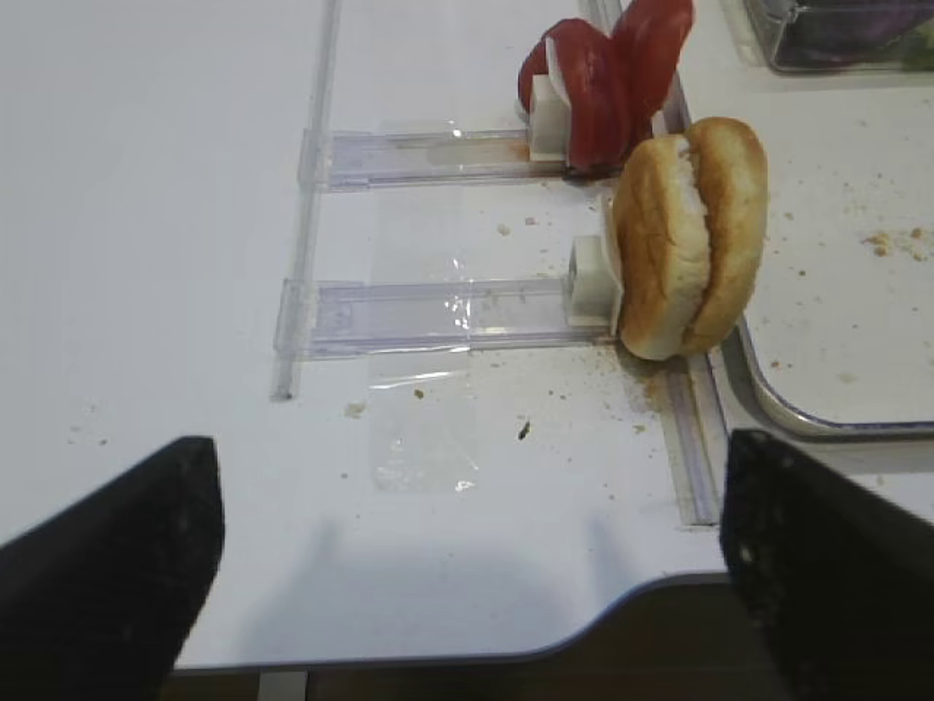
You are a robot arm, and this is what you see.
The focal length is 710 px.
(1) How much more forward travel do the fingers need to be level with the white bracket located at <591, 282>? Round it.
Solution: 17 centimeters
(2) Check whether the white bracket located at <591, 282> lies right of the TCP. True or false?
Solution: true
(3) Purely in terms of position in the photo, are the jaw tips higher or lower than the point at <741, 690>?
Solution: higher
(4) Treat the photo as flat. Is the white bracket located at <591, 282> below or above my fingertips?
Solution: above
